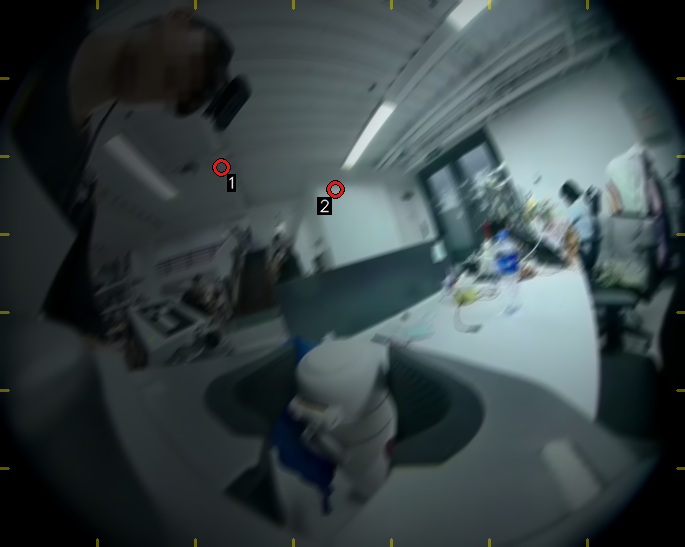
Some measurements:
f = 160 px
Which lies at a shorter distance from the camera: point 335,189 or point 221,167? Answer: point 221,167
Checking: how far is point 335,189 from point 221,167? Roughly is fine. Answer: 1.8 m
